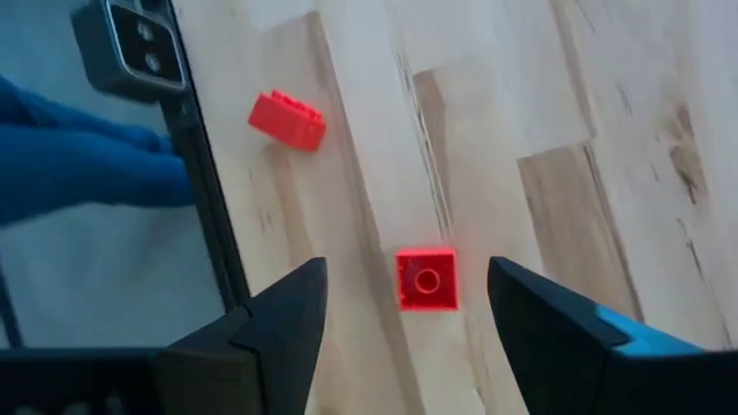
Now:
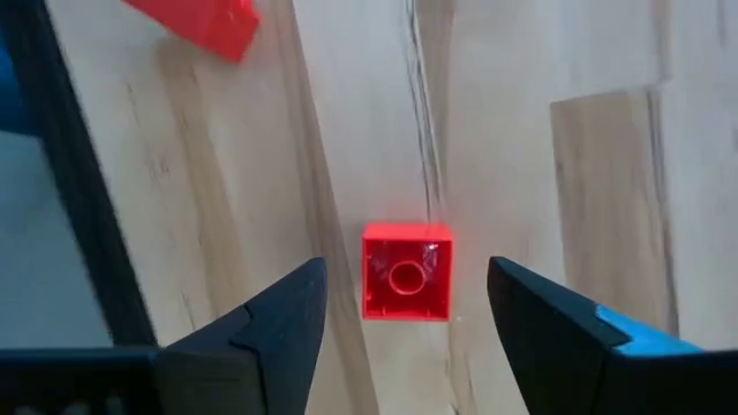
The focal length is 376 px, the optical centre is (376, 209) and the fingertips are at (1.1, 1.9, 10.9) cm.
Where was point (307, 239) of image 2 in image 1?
[361, 261]
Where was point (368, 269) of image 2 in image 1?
[400, 277]
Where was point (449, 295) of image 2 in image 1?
[456, 291]
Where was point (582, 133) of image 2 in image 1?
[542, 176]
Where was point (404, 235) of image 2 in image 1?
[423, 252]
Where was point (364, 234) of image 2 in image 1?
[397, 253]
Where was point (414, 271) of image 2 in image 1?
[432, 276]
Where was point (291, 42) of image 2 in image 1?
[345, 136]
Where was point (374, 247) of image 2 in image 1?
[403, 261]
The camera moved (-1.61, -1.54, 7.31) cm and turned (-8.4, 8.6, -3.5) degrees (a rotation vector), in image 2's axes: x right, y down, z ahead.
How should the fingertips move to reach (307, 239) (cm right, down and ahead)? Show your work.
In image 1: (361, 261)
Lens distortion: small
Corrected for the turn = (361, 261) rotated by (8.4, -8.6, 3.5) degrees = (303, 203)
Shift in y = 203 − 239 = -36 px
Pixels from centre = 203 − 209 = -6 px
Depth = (focal length × move down − pixels from centre × move ahead) ÷ shift = (376 × (-1.54) − (-6) × 7.31) ÷ (-36) = (-579.04 − (-43.86)) ÷ (-36) = -535.18 ÷ (-36) = 14.9 cm
Right of the camera = (x − centre x) × depth ÷ focal length = (307 − 376) × 14.9 ÷ 376 = -2.7 cm
Down from the camera = (y − centre y) × depth ÷ focal length = (239 − 209) × 14.9 ÷ 376 = 1.2 cm
Offset = (right, down, depth) − fingertips = (-2.7, 1.2, 14.9) − (1.1, 1.9, 10.9) = (-3.8, -0.7, 4.0) cm
Between the fingers? no
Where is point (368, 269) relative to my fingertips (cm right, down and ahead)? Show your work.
In image 1: (400, 277)
Lens distortion: small
Corrected for the turn = (400, 277) rotated by (8.4, -8.6, 3.5) degrees = (341, 221)
Shift in y = 221 − 269 = -48 px
Pixels from centre = 221 − 209 = 12 px
Depth = (focal length × move down − pixels from centre × move ahead) ÷ shift = (376 × (-1.54) − 12 × 7.31) ÷ (-48) = (-579.04 − 87.72) ÷ (-48) = -666.76 ÷ (-48) = 13.9 cm
Right of the camera = (x − centre x) × depth ÷ focal length = (368 − 376) × 13.9 ÷ 376 = -0.3 cm
Down from the camera = (y − centre y) × depth ÷ focal length = (269 − 209) × 13.9 ÷ 376 = 2.2 cm
Offset = (right, down, depth) − fingertips = (-0.3, 2.2, 13.9) − (1.1, 1.9, 10.9) = (-1.4, 0.3, 3.0) cm
Between the fingers? no
